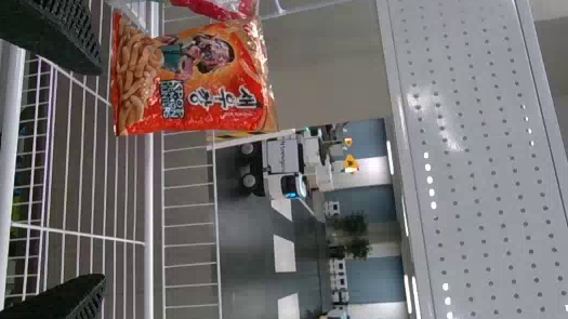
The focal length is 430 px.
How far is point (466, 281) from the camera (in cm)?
49.5
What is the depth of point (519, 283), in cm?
48.4
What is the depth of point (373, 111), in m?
2.21
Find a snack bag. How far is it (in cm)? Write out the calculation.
Position in the image: (198, 78)
Edge pixels: (111, 74), (267, 69)
Apparent size = sqrt((267 - 111)^2 + (74 - 69)^2) = 156 px
Physical size: about 20.5 cm
Depth = focal length * physical size / apparent size = 430 * 20.5 / 156 = 56.5 cm
